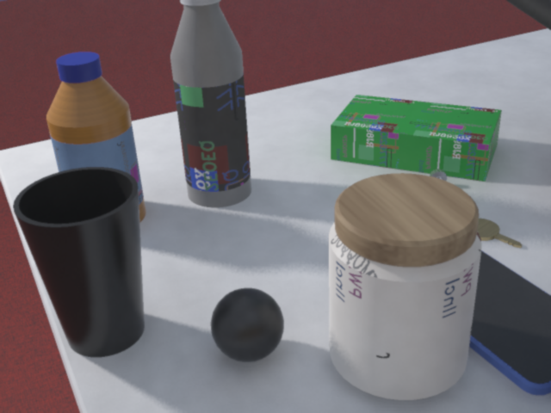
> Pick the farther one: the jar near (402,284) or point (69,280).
point (69,280)
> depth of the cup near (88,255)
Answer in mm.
about 368 millimetres
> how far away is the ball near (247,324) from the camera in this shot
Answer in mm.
about 380 millimetres
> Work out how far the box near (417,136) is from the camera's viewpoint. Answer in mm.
about 583 millimetres
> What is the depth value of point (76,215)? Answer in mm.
about 421 millimetres
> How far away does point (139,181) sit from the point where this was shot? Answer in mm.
about 540 millimetres
